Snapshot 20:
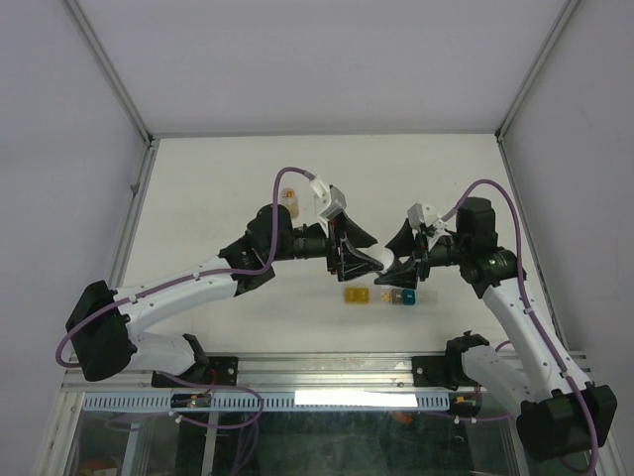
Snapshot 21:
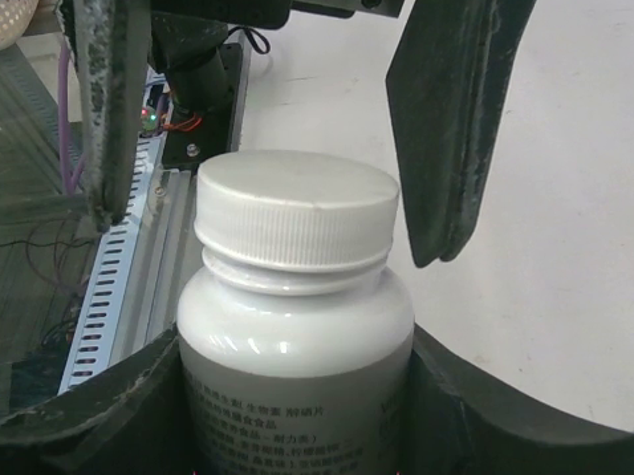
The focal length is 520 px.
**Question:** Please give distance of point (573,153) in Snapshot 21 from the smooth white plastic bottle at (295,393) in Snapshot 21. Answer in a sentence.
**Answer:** As the crow flies, point (573,153) in Snapshot 21 to the smooth white plastic bottle at (295,393) in Snapshot 21 is 46.9 centimetres.

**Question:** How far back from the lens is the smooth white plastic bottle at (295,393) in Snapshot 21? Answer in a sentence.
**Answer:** Along the camera's viewing axis, the smooth white plastic bottle at (295,393) in Snapshot 21 is 9.2 centimetres out.

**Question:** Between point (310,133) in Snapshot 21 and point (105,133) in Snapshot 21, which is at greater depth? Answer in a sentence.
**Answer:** Checking point (310,133) in Snapshot 21 against point (105,133) in Snapshot 21, the farther from the camera turns out to be point (310,133) in Snapshot 21.

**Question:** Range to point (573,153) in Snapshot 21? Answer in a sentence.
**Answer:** The depth of point (573,153) in Snapshot 21 is 48.1 centimetres.

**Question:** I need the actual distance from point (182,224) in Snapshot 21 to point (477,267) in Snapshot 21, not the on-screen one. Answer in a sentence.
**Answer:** The actual distance between point (182,224) in Snapshot 21 and point (477,267) in Snapshot 21 is close to 26.8 centimetres.

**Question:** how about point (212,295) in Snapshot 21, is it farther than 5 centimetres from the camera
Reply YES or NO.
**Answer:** YES

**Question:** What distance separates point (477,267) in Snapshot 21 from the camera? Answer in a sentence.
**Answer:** The z-distance from the camera to point (477,267) in Snapshot 21 is 42.0 centimetres.

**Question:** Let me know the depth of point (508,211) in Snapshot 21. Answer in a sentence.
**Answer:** Point (508,211) in Snapshot 21 lies at roughly 45.0 centimetres from the camera.

